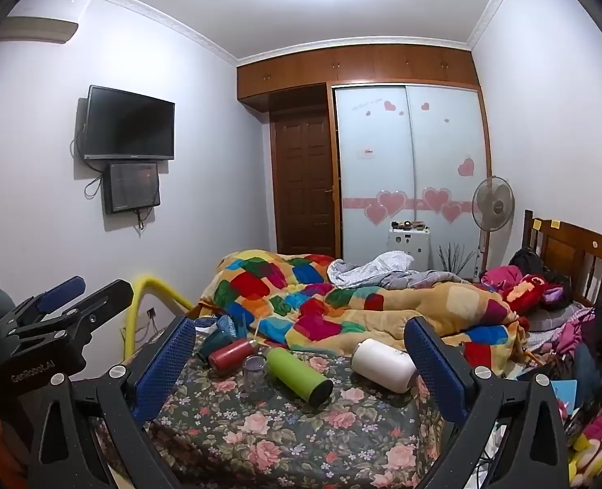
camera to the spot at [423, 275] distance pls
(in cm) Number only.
96.0
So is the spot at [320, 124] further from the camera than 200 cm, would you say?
yes
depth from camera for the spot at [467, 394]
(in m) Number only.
0.064
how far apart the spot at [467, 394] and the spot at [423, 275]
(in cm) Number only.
100.9
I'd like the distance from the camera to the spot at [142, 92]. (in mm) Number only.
1203
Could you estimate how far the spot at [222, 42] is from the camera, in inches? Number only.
69.1
